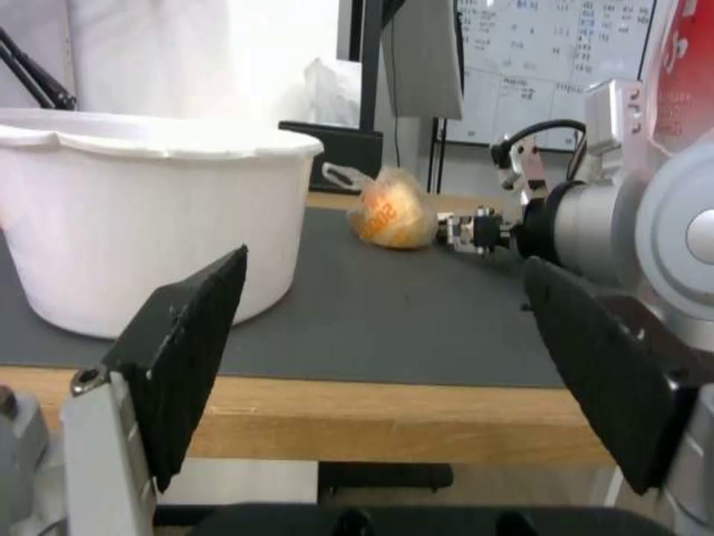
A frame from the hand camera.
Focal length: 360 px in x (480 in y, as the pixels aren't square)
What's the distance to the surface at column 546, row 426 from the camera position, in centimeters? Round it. approximately 20cm
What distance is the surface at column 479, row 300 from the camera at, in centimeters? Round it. approximately 32cm
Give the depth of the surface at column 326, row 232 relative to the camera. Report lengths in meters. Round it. approximately 0.46m
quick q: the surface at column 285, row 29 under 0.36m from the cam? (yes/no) no
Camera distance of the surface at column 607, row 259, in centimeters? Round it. approximately 26cm
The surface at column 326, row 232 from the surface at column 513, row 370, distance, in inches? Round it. approximately 11in
